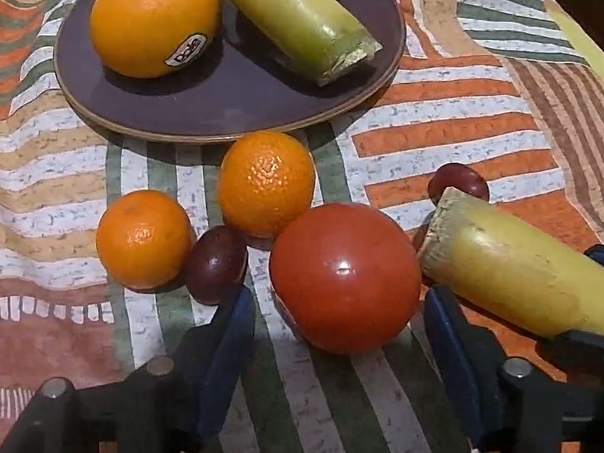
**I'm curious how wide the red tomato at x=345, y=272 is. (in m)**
Looks like 0.038 meters.

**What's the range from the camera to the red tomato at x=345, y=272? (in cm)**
About 9.2 centimeters from the camera.

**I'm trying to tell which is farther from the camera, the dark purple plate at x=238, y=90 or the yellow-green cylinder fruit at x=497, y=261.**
The dark purple plate, it's more distant.

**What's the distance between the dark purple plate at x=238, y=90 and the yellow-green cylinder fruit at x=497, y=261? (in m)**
Around 0.130 meters, point to point.

